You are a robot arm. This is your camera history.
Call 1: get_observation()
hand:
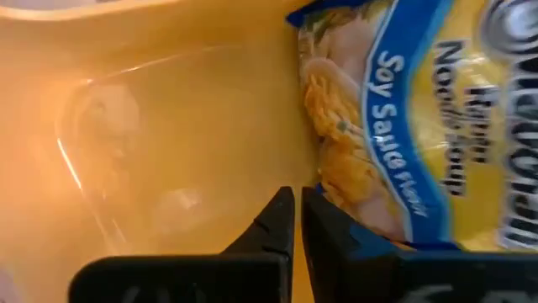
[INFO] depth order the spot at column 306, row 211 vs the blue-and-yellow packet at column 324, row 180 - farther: blue-and-yellow packet at column 324, row 180
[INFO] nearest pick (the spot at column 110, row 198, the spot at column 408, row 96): spot at column 408, row 96
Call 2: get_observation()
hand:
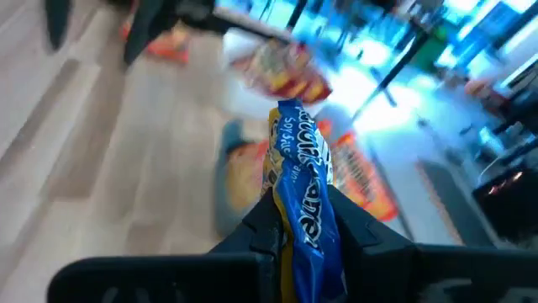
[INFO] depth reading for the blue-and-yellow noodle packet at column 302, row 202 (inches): 3.3
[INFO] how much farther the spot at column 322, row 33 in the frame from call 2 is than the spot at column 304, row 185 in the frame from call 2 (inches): 131.4
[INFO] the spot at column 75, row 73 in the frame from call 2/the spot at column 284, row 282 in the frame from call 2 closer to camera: spot at column 284, row 282 in the frame from call 2
